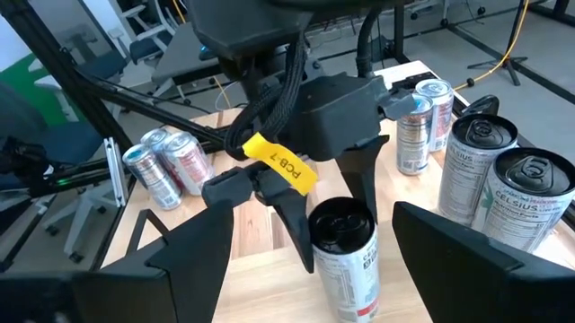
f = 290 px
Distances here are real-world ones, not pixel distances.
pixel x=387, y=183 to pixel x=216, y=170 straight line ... 14.2 in
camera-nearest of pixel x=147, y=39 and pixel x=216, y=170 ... Pixel x=216, y=170
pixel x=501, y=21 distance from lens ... 107.3 in
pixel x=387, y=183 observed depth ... 20.1 in
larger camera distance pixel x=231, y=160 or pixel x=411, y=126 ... Pixel x=231, y=160
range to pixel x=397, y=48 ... 101.3 in
